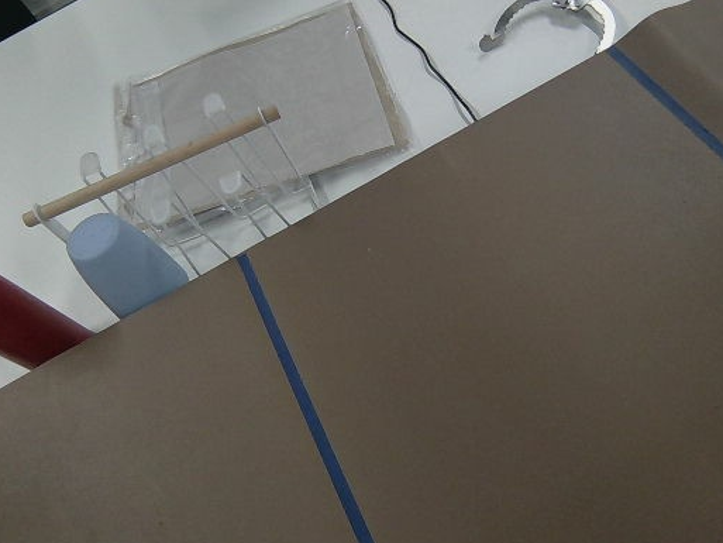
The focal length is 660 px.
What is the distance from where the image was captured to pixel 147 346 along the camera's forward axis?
59.7cm

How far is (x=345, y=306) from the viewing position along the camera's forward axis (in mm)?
562

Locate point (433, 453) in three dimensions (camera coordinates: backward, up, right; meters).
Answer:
(-0.484, -0.134, 0.053)

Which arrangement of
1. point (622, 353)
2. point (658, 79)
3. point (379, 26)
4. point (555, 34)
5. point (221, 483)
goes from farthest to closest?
1. point (379, 26)
2. point (555, 34)
3. point (658, 79)
4. point (221, 483)
5. point (622, 353)

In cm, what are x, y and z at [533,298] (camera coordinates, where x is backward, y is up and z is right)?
(-52.0, -2.1, 13.8)

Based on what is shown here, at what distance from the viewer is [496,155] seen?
59.4 cm

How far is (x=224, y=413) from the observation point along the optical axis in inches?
21.45

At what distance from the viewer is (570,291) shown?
1.685 feet

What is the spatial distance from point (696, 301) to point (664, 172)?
12.0 cm

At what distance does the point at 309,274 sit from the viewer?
23.13 inches

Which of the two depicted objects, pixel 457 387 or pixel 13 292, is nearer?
pixel 457 387

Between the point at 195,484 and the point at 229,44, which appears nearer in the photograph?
the point at 195,484

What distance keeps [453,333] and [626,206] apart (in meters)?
0.180

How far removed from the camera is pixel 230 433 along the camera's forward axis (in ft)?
1.757

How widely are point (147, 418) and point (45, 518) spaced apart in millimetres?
109

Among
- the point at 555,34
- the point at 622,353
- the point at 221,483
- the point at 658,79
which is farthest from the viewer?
the point at 555,34

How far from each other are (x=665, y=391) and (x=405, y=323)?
0.202 m

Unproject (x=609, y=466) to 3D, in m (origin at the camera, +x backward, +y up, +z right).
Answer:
(-0.447, -0.134, 0.171)

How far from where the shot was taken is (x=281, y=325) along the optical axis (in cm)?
57.0

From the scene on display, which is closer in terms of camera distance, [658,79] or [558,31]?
[658,79]

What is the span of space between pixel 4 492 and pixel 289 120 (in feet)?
1.620

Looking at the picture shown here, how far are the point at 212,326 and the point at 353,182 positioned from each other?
25.3cm

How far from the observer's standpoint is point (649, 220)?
0.523 meters
